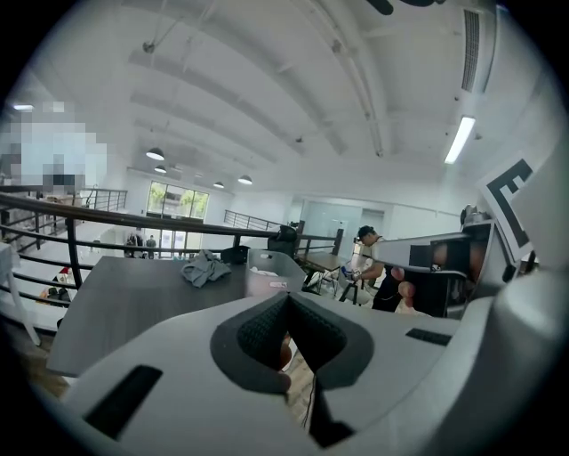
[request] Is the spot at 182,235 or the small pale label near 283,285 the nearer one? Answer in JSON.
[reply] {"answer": "small pale label near 283,285"}
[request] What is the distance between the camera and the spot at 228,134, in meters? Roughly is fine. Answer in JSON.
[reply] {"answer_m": 3.7}
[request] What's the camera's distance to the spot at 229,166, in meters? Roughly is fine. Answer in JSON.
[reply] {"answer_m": 5.8}
